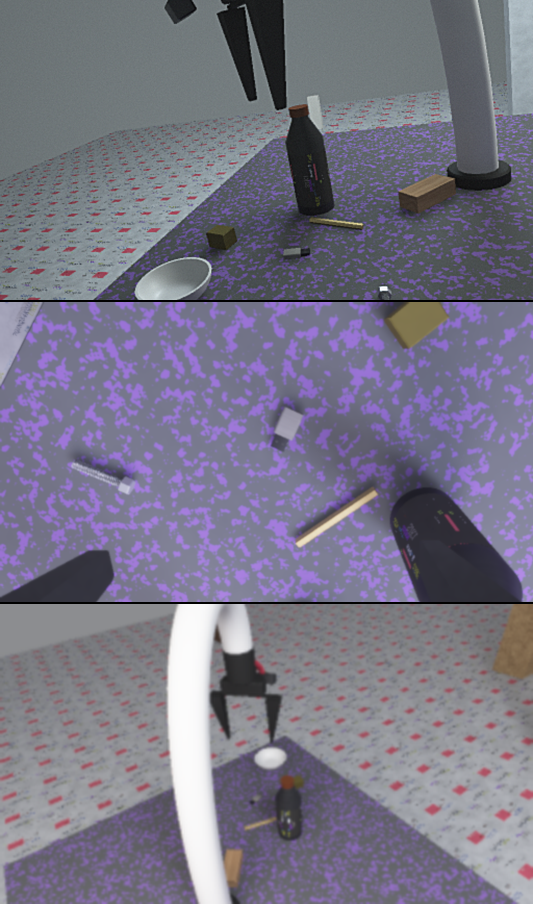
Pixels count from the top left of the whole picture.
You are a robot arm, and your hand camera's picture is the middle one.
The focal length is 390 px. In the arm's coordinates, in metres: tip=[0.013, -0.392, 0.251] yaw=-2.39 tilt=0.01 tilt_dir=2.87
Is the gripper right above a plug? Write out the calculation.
Plug: pixel (285, 427)
Where the gripper would land: (297, 430)
Offset right in the picture ≈ -0.009 m
Offset up in the picture ≈ 0.004 m
Picture right, in the arm's axes = (cos(yaw), sin(yaw)) = (cos(-2.39), sin(-2.39)) = (-0.731, -0.683)
Picture up, in the arm's axes = (-sin(yaw), cos(yaw)) = (0.683, -0.731)
Move = offset right × picture right + offset up × picture up = -0.009 × (-0.731, -0.683) + 0.004 × (0.683, -0.731) = (0.009, 0.003) m
New position = tip + move = (0.013, -0.392) + (0.009, 0.003) = (0.022, -0.389) m
Length of the move = √(0.009² + 0.003²) = 0.009 m
Lined up (within 0.02 m)? 0.009 < 0.02, so yes
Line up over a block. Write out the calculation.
Block: pixel (415, 321)
Where the gripper would land: (297, 430)
Offset right in the picture ≈ 0.087 m
Offset up in the picture ≈ 0.078 m
Picture right, in the arm's axes = (cos(yaw), sin(yaw)) = (cos(-2.39), sin(-2.39)) = (-0.731, -0.683)
Picture up, in the arm's axes = (-sin(yaw), cos(yaw)) = (0.683, -0.731)
Move = offset right × picture right + offset up × picture up = 0.087 × (-0.731, -0.683) + 0.078 × (0.683, -0.731) = (-0.010, -0.116) m
New position = tip + move = (0.013, -0.392) + (-0.010, -0.116) = (0.003, -0.508) m
Length of the move = √((-0.010)² + (-0.116)²) = 0.116 m
Lined up before the move (within 0.02 m)? 0.116 ≥ 0.02, so no
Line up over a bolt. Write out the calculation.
Bolt: pixel (106, 477)
Where the gripper would land: (297, 430)
Offset right in the picture ≈ -0.160 m
Offset up in the picture ≈ -0.030 m
Picture right, in the arm's axes = (cos(yaw), sin(yaw)) = (cos(-2.39), sin(-2.39)) = (-0.731, -0.683)
Picture up, in the arm's axes = (-sin(yaw), cos(yaw)) = (0.683, -0.731)
Move = offset right × picture right + offset up × picture up = -0.160 × (-0.731, -0.683) + (-0.030) × (0.683, -0.731) = (0.096, 0.131) m
New position = tip + move = (0.013, -0.392) + (0.096, 0.131) = (0.109, -0.261) m
Length of the move = √(0.096² + 0.131²) = 0.162 m
Lined up before the move (within 0.02 m)? 0.162 ≥ 0.02, so no
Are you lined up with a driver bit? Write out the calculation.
Driver bit: pixel (337, 516)
Where the gripper would land: (297, 430)
Offset right in the picture ≈ 0.030 m
Offset up in the picture ≈ -0.073 m
Picture right, in the arm's axes = (cos(yaw), sin(yaw)) = (cos(-2.39), sin(-2.39)) = (-0.731, -0.683)
Picture up, in the arm's axes = (-sin(yaw), cos(yaw)) = (0.683, -0.731)
Move = offset right × picture right + offset up × picture up = 0.030 × (-0.731, -0.683) + (-0.073) × (0.683, -0.731) = (-0.072, 0.033) m
New position = tip + move = (0.013, -0.392) + (-0.072, 0.033) = (-0.059, -0.359) m
Length of the move = √((-0.072)² + 0.033²) = 0.079 m
Lined up (within 0.02 m)? 0.079 ≥ 0.02, so no
